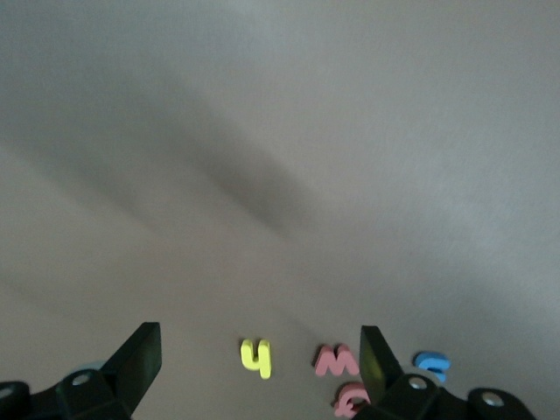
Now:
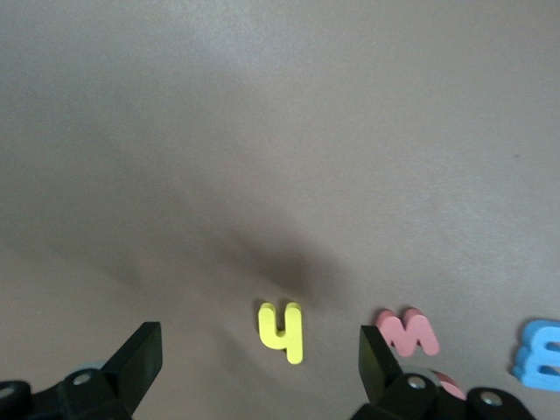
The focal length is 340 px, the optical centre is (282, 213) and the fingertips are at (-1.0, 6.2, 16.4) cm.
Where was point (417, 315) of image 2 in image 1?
[345, 349]
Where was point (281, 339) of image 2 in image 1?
[255, 363]
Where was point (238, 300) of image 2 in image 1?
[226, 337]
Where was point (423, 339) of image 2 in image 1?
[349, 366]
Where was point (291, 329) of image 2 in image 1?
[263, 357]
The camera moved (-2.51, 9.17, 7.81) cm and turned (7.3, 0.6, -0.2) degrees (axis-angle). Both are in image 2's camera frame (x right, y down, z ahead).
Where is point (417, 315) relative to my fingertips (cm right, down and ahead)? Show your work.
In image 1: (345, 349)
Lens distortion: small
Without the rotation = (345, 349) rotated by (-7.3, -0.6, 0.2) degrees = (345, 402)
Disparity in y = 402 − 315 = 87 px
Pixels from centre = 402 − 213 = 189 px
Depth = (focal length × move down − pixels from centre × move ahead) ÷ disparity = (340 × 9.17 − 189 × 7.81) ÷ 87 = (3117.8 − 1476.09) ÷ 87 = 1641.71 ÷ 87 = 18.9 cm
Right of the camera = (x − centre x) × depth ÷ focal length = (417 − 282) × 18.9 ÷ 340 = 7.5 cm
Down from the camera = (y − centre y) × depth ÷ focal length = (315 − 213) × 18.9 ÷ 340 = 5.7 cm
From the fingertips = (right, down, depth) − fingertips = (7.5, 5.7, 18.9) − (-1.0, 6.2, 16.4) = (8.5, -0.5, 2.5) cm
Between the fingers? no
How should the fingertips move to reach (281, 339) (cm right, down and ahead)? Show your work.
In image 1: (255, 363)
Lens distortion: small
Without the rotation = (255, 363) rotated by (-7.3, -0.6, 0.2) degrees = (249, 418)
Disparity in y = 418 − 339 = 79 px
Pixels from centre = 418 − 213 = 205 px
Depth = (focal length × move down − pixels from centre × move ahead) ÷ disparity = (340 × 9.17 − 205 × 7.81) ÷ 79 = (3117.8 − 1601.05) ÷ 79 = 1516.75 ÷ 79 = 19.2 cm
Right of the camera = (x − centre x) × depth ÷ focal length = (281 − 282) × 19.2 ÷ 340 = -0.1 cm
Down from the camera = (y − centre y) × depth ÷ focal length = (339 − 213) × 19.2 ÷ 340 = 7.1 cm
From the fingertips = (right, down, depth) − fingertips = (-0.1, 7.1, 19.2) − (-1.0, 6.2, 16.4) = (0.9, 0.9, 2.8) cm
Between the fingers? no
